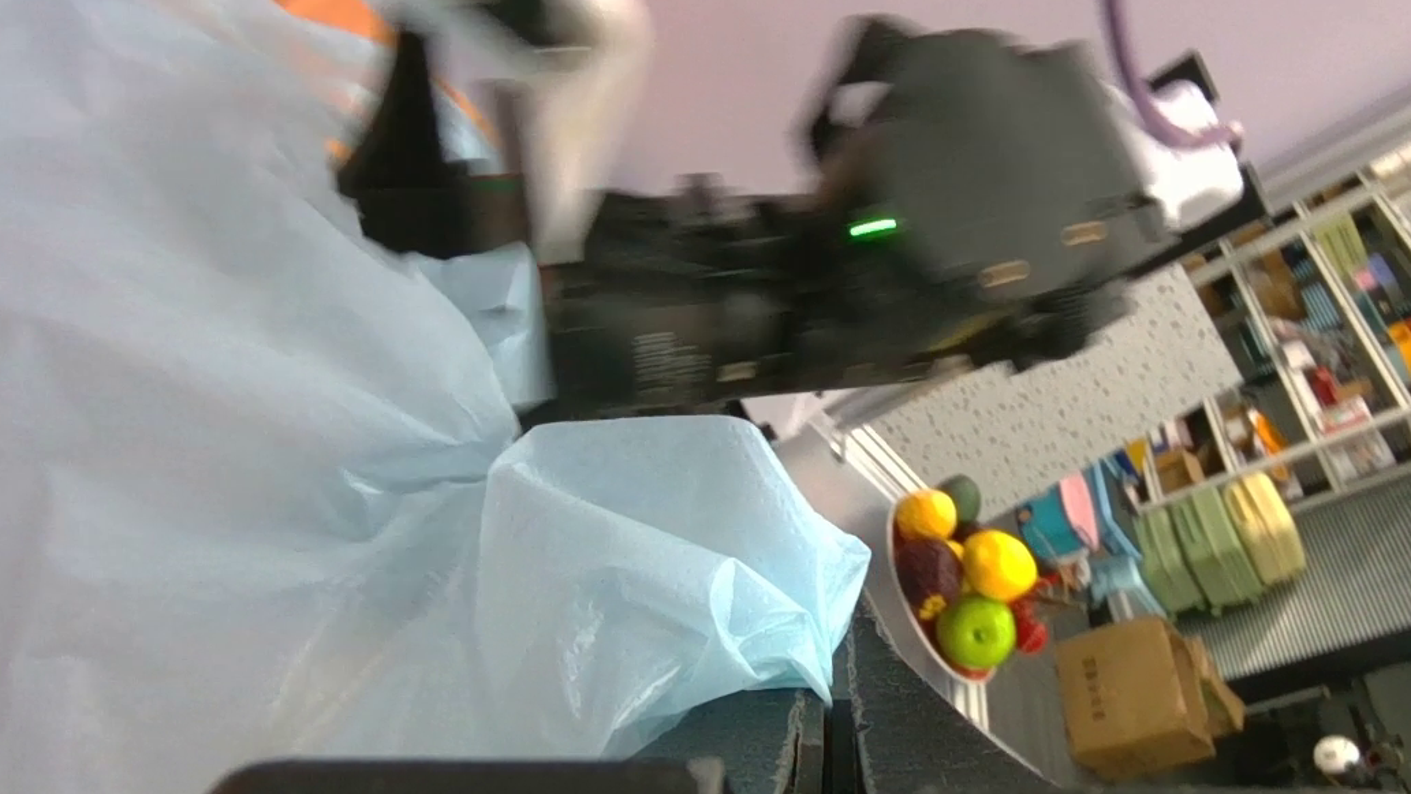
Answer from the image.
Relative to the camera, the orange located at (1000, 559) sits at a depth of 85.8 cm.
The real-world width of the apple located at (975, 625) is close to 8.1 cm.
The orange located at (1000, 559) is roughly 7.1 cm across.
